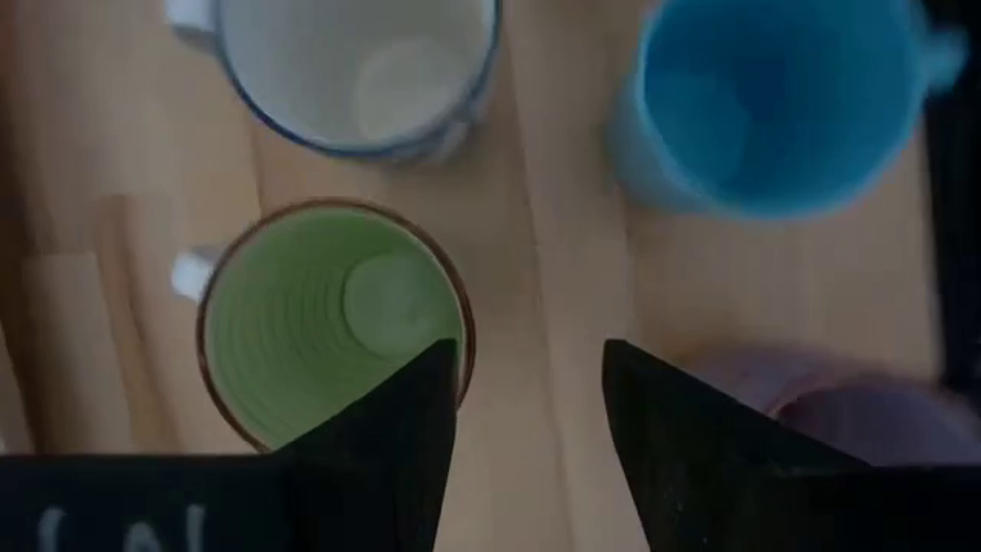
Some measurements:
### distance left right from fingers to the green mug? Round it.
left: 0.09 m

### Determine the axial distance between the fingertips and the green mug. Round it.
roughly 0.12 m

